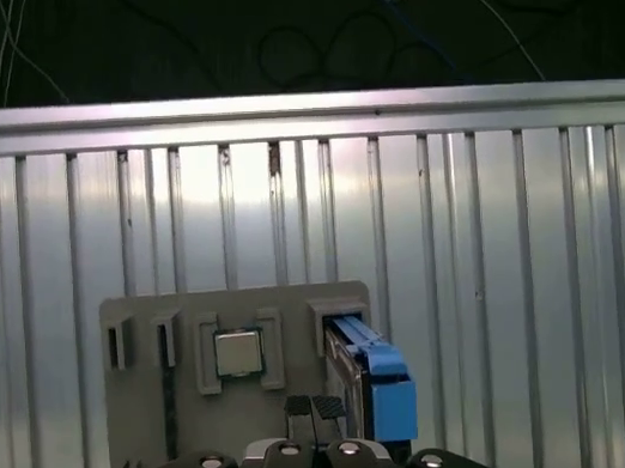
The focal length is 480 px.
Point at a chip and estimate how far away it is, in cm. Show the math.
Location: (237, 353)
Opposite edges: (237, 331), (239, 376)
Size in pixels = sqrt((239 - 237)**2 + (376 - 331)**2) = 45 px
Real size ~ 3.4 cm
Depth = focal length * real size / size in pixels = 480 * 3.4 / 45 = 36.3 cm
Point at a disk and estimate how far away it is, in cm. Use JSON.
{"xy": [375, 375], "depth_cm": 22.0}
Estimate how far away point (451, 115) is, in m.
0.38
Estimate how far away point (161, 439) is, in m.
0.36
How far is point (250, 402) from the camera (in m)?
0.36
